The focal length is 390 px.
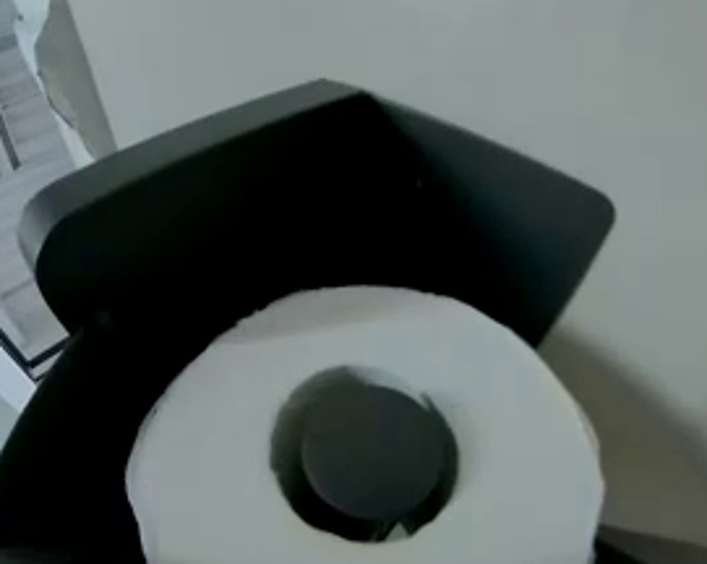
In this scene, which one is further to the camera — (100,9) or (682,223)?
(100,9)

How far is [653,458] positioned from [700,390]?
34 mm

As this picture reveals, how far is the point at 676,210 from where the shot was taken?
63 mm

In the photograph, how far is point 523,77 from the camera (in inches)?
2.95

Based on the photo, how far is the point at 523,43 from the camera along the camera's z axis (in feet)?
0.235

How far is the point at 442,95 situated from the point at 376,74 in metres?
0.023

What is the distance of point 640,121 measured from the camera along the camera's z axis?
0.061m

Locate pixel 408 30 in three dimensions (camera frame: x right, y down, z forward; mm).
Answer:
(13, -63, 90)

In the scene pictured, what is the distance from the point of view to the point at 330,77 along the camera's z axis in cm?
12.1

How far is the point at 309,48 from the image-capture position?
0.123m

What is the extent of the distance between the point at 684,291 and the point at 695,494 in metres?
0.076

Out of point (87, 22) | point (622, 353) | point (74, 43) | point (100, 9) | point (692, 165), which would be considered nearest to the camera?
point (692, 165)

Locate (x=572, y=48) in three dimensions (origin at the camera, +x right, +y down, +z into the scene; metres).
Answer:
(0.041, -0.046, 0.065)

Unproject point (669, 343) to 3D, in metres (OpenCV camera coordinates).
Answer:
(0.074, 0.013, 0.076)

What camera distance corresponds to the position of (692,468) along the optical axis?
8.4 cm

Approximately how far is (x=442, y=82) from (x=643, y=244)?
60mm

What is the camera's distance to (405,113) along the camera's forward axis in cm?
10.2

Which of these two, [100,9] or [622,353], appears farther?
[100,9]

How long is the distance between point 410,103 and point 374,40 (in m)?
0.020

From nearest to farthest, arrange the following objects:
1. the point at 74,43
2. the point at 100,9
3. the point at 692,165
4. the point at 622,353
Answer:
the point at 692,165
the point at 622,353
the point at 100,9
the point at 74,43

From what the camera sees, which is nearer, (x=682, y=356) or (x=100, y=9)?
(x=682, y=356)

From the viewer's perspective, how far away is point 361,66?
0.109 meters
